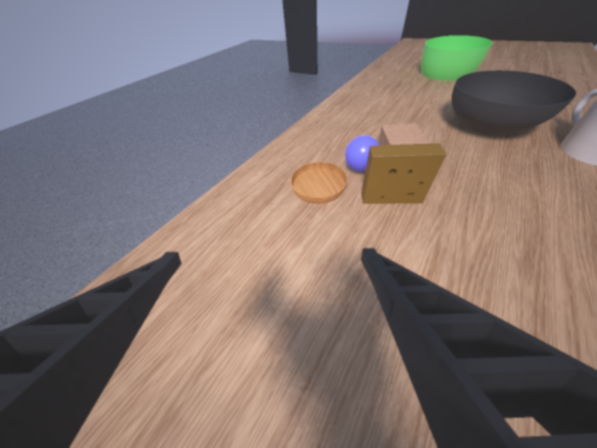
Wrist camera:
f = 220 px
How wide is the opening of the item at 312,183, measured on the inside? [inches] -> 3
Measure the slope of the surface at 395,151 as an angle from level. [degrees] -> 2
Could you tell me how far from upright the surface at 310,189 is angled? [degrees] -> 90
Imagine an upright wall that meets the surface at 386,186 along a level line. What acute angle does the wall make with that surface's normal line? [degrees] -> 90
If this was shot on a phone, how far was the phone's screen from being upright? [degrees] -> 50
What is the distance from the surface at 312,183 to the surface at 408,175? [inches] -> 6
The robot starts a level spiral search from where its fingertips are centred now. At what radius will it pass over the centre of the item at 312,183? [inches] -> 9
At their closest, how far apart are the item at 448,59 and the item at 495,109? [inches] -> 6
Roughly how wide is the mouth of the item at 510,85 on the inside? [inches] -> 7
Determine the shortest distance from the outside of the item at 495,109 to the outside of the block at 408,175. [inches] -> 7
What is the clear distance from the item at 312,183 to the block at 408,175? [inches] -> 1
